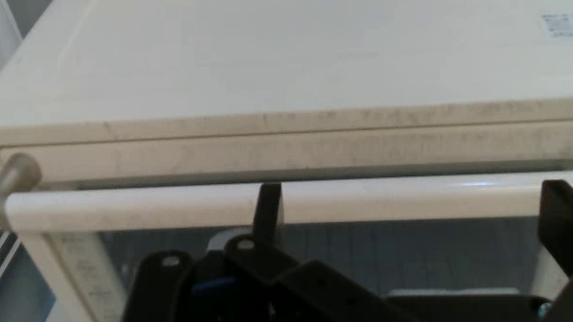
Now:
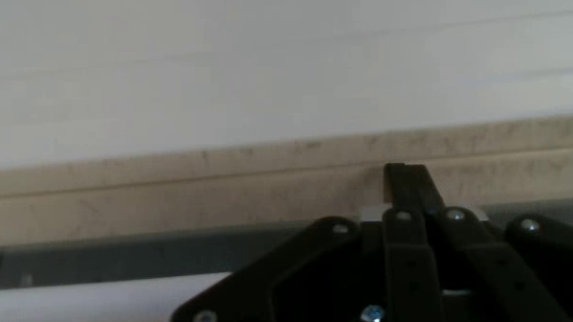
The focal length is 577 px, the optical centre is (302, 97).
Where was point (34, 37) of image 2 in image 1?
[149, 44]
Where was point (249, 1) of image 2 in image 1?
[291, 27]
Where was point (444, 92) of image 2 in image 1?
[412, 82]
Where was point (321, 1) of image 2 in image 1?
[339, 29]
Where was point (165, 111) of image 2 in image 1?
[239, 87]
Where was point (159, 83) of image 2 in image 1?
[234, 72]
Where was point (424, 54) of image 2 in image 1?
[403, 62]
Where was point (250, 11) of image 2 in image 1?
[292, 33]
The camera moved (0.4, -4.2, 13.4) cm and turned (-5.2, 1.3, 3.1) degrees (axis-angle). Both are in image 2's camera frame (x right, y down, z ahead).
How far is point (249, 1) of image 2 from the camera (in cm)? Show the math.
Match in image 1: (291, 27)
Lens distortion: small
Corrected for the turn = (291, 27) rotated by (5.2, -1.3, -3.1) degrees = (272, -26)
Shift in y = -26 - 1 = -27 px
Pixels from centre = -26 - 97 = -123 px
Depth = (focal length * move down - pixels from centre * move ahead) / shift = (577 * (-4.2) - (-123) * 13.4) / (-27) = (-2423.4 - (-1648.2)) / (-27) = -775.2 / (-27) = 28.7 cm
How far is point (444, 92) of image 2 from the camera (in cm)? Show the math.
Match in image 1: (412, 82)
Lens distortion: small
Corrected for the turn = (412, 82) rotated by (5.2, -1.3, -3.1) degrees = (397, 24)
Shift in y = 24 - 92 = -68 px
Pixels from centre = 24 - 97 = -73 px
Depth = (focal length * move down - pixels from centre * move ahead) / shift = (577 * (-4.2) - (-73) * 13.4) / (-68) = (-2423.4 - (-978.2)) / (-68) = -1445.2 / (-68) = 21.3 cm
